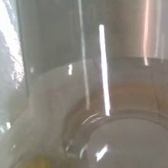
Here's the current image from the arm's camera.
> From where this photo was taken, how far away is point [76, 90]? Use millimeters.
Close to 83 millimetres.
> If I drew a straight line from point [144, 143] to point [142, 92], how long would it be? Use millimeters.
approx 18 millimetres
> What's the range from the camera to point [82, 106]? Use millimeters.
Its depth is about 84 millimetres.
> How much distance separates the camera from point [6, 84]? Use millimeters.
Approximately 85 millimetres.
